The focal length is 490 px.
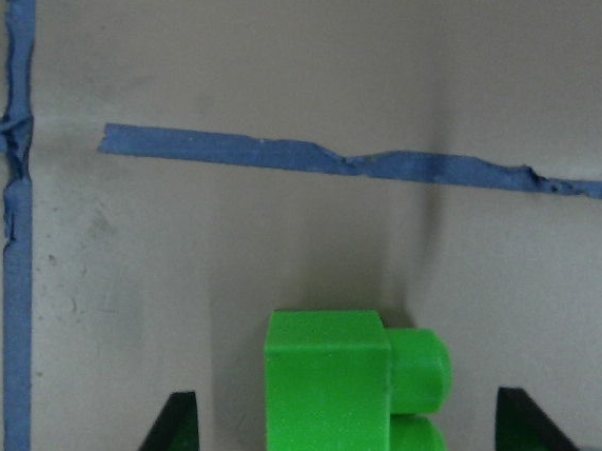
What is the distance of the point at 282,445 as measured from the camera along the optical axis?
0.148 meters

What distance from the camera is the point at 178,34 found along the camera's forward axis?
16.1cm

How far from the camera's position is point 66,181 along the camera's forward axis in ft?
0.556

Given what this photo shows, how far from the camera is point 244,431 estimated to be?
7.22 inches

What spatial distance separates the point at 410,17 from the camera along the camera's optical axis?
0.159 m

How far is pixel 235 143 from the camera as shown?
6.55 inches

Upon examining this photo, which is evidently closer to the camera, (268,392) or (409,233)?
(268,392)

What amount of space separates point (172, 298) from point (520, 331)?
125mm

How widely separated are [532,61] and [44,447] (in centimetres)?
22.3

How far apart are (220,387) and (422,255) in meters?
0.087

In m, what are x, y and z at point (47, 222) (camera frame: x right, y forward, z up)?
(-0.088, 0.172, 0.001)

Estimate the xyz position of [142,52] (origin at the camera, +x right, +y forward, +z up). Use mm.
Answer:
(-52, 162, 57)

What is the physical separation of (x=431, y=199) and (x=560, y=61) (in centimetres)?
6.2

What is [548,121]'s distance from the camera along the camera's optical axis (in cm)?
16.4

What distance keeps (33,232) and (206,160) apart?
66 millimetres

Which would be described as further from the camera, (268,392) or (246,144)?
(246,144)

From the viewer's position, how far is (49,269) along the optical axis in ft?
0.573

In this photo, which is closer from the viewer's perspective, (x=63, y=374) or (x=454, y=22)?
(x=454, y=22)

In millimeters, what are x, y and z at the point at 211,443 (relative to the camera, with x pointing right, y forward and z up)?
(-34, 184, -82)

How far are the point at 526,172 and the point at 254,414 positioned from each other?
130 mm

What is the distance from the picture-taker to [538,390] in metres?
0.179
